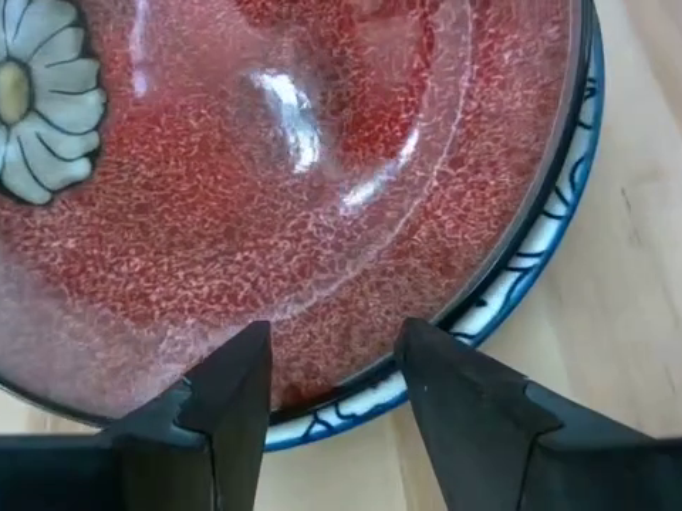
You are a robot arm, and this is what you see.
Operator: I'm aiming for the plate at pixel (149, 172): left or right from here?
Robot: left
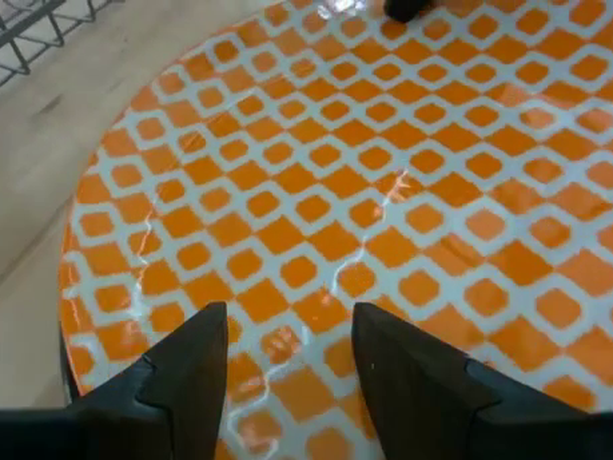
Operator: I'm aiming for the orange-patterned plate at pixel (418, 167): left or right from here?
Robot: right
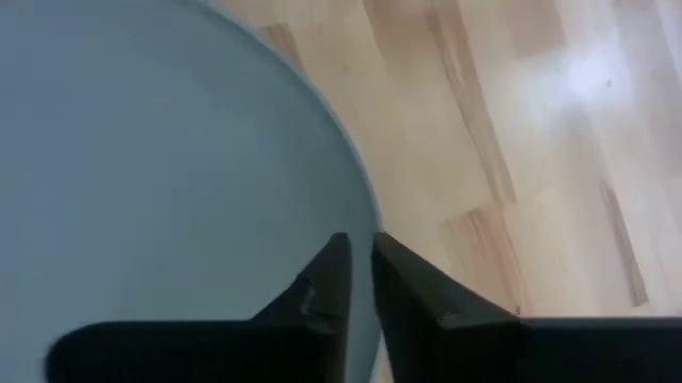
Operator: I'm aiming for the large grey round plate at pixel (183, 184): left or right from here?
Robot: left
